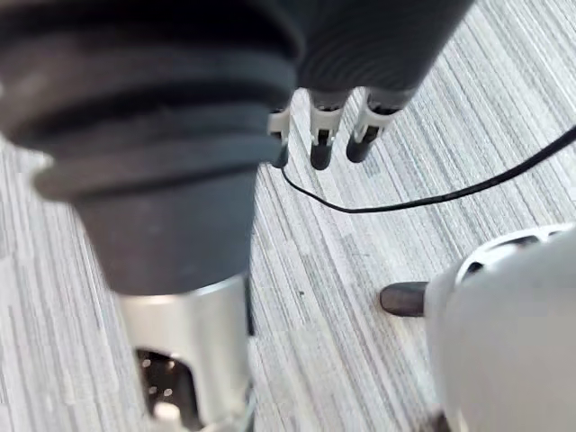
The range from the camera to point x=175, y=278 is 2 inches.
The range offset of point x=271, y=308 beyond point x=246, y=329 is 20 inches.
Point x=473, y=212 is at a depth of 20 inches.
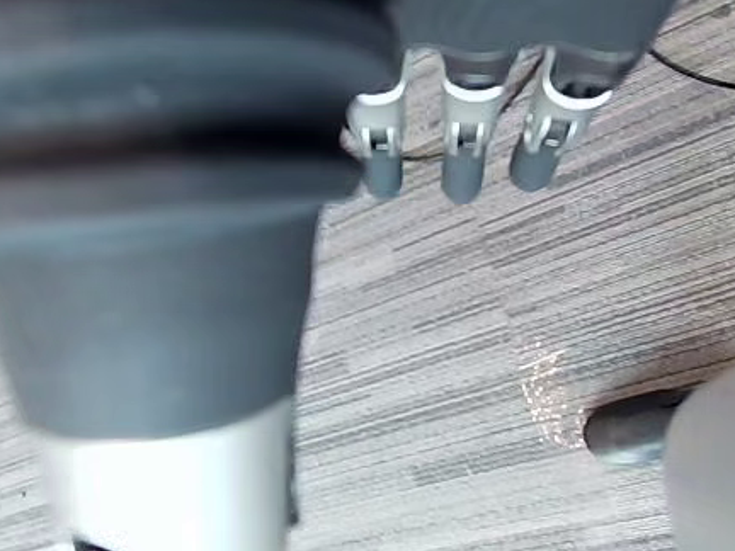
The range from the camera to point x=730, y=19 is 22 inches.
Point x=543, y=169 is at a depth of 7 inches.
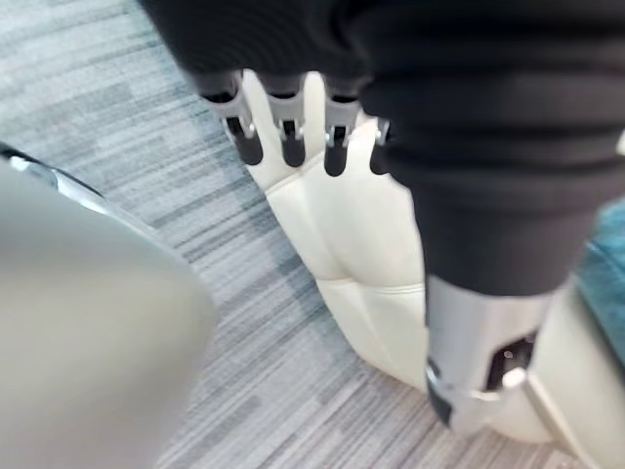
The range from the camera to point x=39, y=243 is 6 inches.
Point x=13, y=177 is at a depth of 6 inches.
